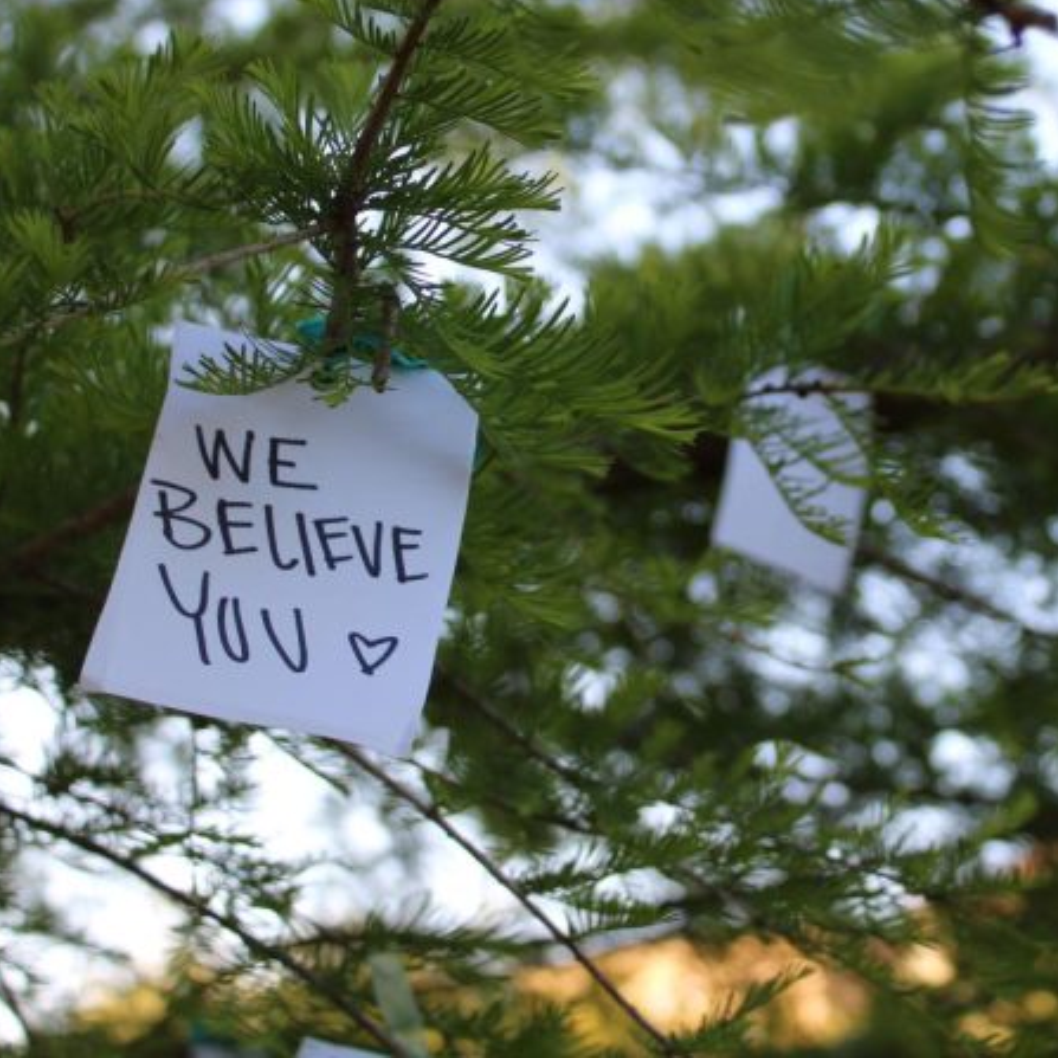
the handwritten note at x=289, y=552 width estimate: 9.3 centimetres
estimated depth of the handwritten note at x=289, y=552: 81.1 centimetres
